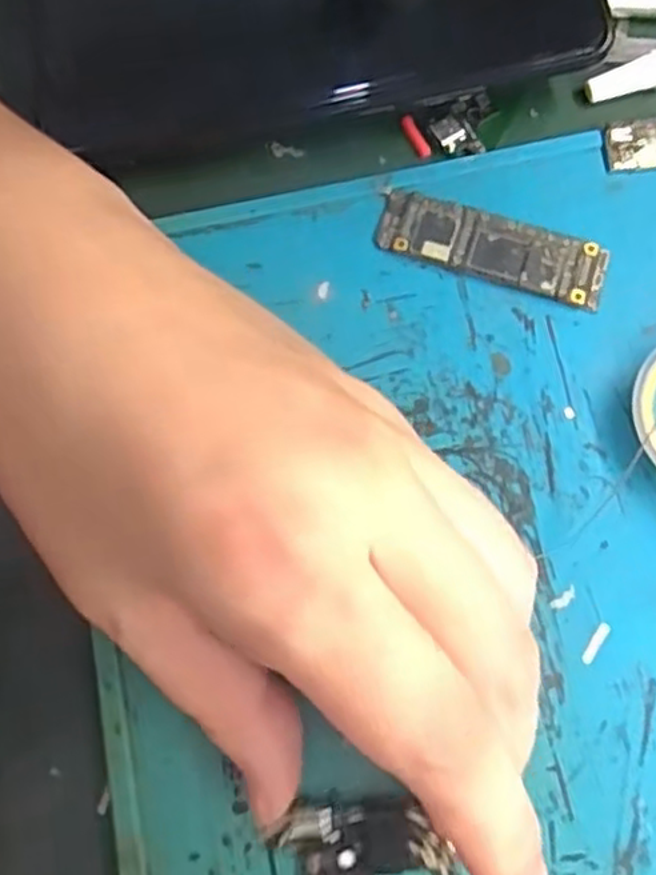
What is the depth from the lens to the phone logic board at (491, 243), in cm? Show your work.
Edge pixels: (380, 213), (604, 280)
True span across the line of sight ~ 6.6 cm
Apparent span = sqrt((604 - 380)**2 + (280 - 213)**2) = 234 px
Focal length ~ 810 px
Depth = focal length * true span / apparent span = 810 * 6.6 / 234 = 22.8 cm
